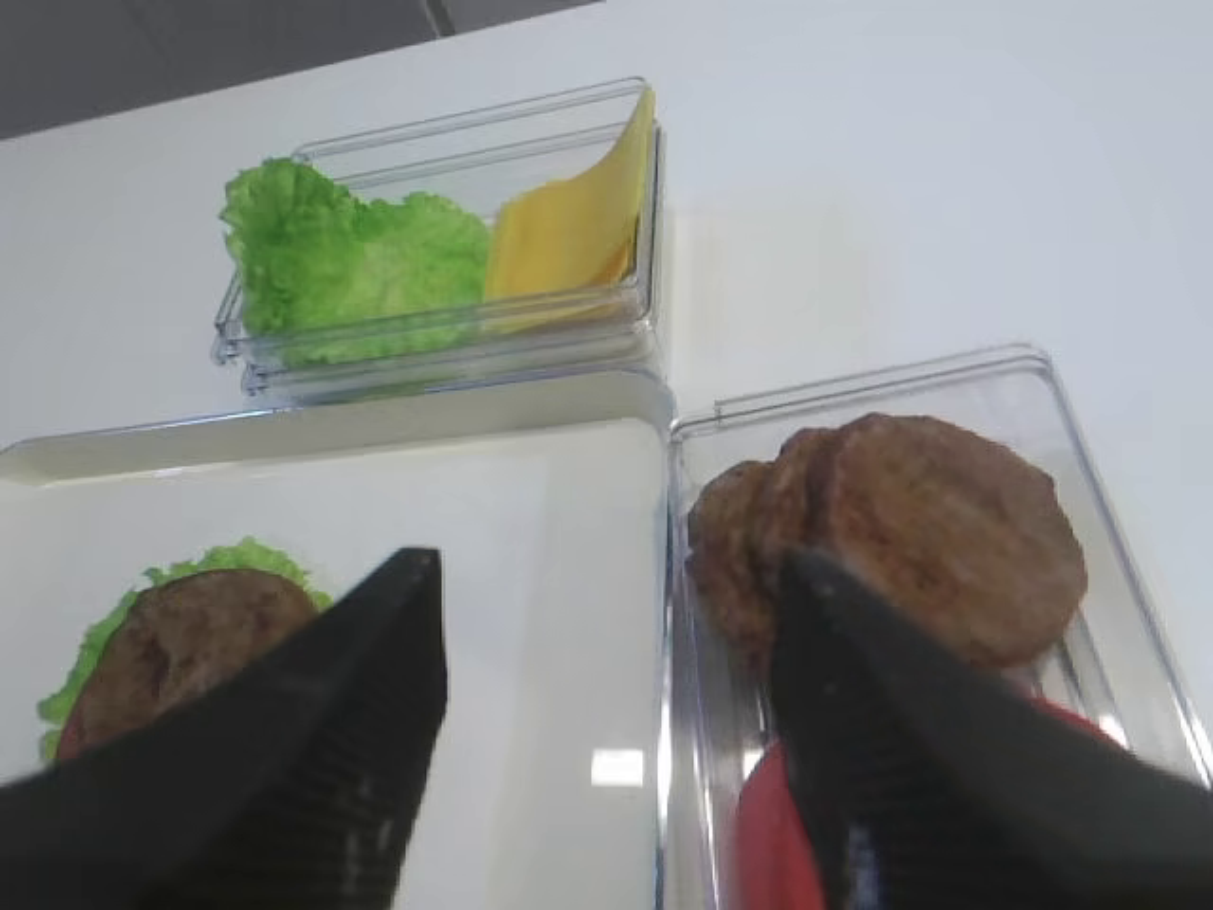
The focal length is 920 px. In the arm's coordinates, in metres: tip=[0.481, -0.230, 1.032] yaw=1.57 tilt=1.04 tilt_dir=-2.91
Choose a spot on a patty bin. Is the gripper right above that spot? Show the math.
Patty bin: pixel (1064, 435)
Going straight down, the gripper lands at: (853, 880)
Offset right in the picture ≈ 0.091 m
Offset up in the picture ≈ 0.126 m
Picture right, in the arm's axes = (cos(yaw), sin(yaw)) = (cos(1.57), sin(1.57)) = (0.001, 1.000)
Picture up, in the arm's axes = (-sin(yaw), cos(yaw)) = (-1.000, 0.001)
Move = offset right × picture right + offset up × picture up = 0.091 × (0.001, 1.000) + 0.126 × (-1.000, 0.001) = (-0.126, 0.091) m
Goal = tip + move = (0.481, -0.230) + (-0.126, 0.091) = (0.355, -0.139) m
Length of the move = √((-0.126)² + 0.091²) = 0.155 m
Lined up (within 0.02 m)? 0.155 ≥ 0.02, so no
